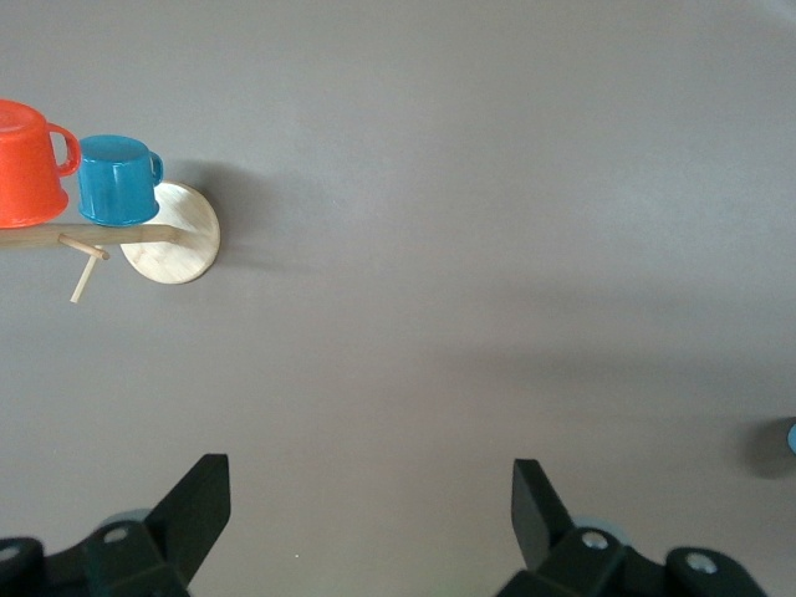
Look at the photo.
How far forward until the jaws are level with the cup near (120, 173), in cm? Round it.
32 centimetres.
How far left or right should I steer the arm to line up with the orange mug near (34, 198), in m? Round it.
Left: 0.26 metres.
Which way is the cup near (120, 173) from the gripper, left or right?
Left.
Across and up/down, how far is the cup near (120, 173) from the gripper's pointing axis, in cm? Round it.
Left: 26 centimetres; up: 16 centimetres.
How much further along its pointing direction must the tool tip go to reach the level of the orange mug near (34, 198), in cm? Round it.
19 centimetres.
